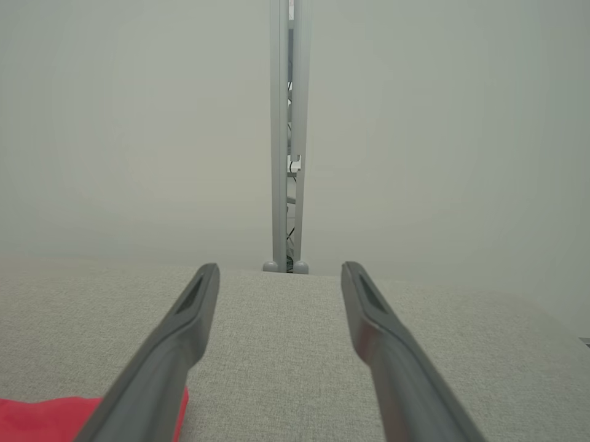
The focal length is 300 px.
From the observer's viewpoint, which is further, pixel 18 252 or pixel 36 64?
pixel 18 252

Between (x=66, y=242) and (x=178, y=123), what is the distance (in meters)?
0.45

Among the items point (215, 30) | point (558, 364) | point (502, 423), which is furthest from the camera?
point (215, 30)

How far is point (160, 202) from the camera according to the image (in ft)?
2.32

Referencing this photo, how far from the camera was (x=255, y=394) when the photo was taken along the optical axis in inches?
8.95

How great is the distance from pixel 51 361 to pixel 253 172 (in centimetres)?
50.6

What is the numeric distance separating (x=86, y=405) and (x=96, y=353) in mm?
65

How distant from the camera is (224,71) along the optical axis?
61.5 cm

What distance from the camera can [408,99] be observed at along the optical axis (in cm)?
61.5

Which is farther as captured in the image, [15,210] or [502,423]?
[15,210]

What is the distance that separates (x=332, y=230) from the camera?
71.8 cm

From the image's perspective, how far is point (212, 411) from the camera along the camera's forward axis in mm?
210

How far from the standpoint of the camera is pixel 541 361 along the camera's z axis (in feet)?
0.96

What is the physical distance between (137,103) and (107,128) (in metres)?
0.09

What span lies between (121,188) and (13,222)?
34.0cm

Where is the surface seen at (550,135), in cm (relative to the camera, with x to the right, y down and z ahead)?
(48.9, -16.2, 61.1)

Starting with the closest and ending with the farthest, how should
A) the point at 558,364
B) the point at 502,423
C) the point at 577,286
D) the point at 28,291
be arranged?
the point at 502,423 → the point at 558,364 → the point at 28,291 → the point at 577,286

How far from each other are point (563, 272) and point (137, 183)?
0.99m

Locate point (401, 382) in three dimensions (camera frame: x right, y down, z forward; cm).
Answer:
(2.2, 3.4, 6.2)

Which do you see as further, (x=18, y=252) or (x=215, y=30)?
(x=18, y=252)

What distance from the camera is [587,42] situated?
55.7 centimetres

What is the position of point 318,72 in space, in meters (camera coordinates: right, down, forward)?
(0.044, -0.287, 0.613)

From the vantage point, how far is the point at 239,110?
63.7 cm
